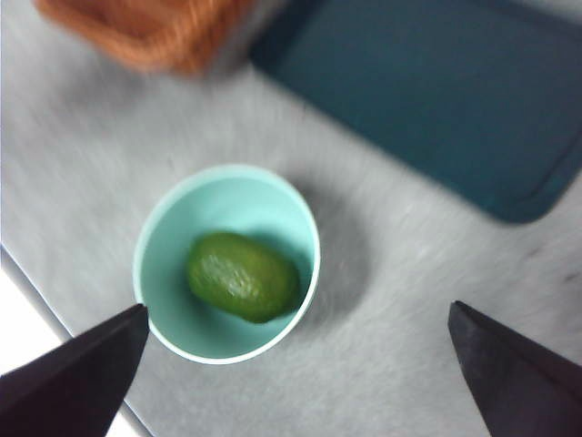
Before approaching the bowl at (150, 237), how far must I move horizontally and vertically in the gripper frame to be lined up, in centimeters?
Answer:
9.5 cm to the left, 3.4 cm down
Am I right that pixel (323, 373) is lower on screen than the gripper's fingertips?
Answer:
yes
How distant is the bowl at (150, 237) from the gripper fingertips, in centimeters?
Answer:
16.8 cm
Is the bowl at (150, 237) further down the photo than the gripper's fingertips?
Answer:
no
